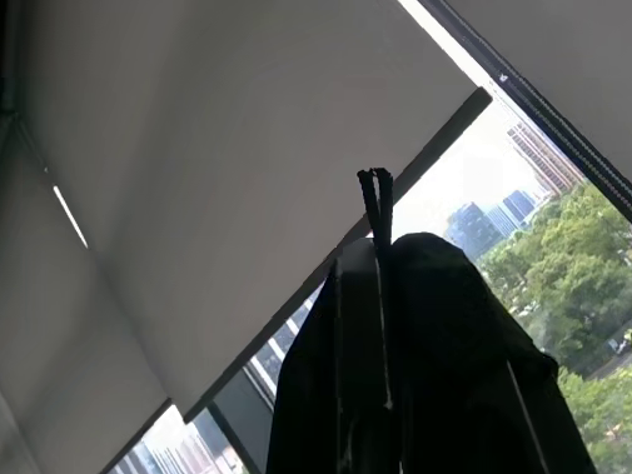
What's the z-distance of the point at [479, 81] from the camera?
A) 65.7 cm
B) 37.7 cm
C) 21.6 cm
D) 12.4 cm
A) 65.7 cm
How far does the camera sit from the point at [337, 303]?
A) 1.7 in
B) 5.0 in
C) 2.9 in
C) 2.9 in
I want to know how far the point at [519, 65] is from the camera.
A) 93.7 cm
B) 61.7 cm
B) 61.7 cm
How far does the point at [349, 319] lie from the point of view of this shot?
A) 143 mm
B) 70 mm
B) 70 mm
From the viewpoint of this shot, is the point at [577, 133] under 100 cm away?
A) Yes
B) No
A) Yes
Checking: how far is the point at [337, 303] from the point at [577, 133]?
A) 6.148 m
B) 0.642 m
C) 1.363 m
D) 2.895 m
B) 0.642 m
